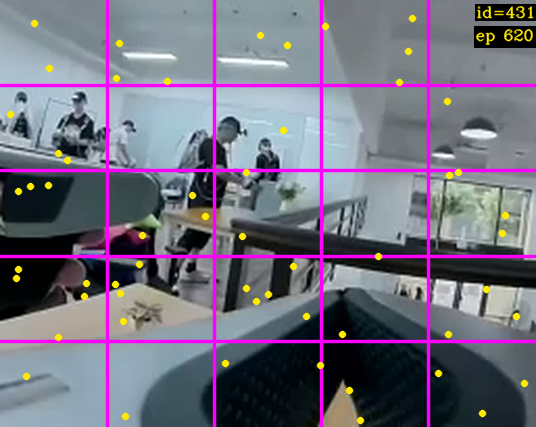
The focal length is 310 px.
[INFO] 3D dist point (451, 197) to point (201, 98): 5.57m
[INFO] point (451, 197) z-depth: 6.15m
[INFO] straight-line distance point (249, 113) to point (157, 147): 1.82m
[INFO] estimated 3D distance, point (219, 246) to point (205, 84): 3.31m
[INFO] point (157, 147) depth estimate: 5.70m
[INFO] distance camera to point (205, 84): 5.43m
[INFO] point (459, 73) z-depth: 4.22m
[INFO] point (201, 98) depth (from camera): 5.47m
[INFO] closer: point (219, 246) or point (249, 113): point (219, 246)
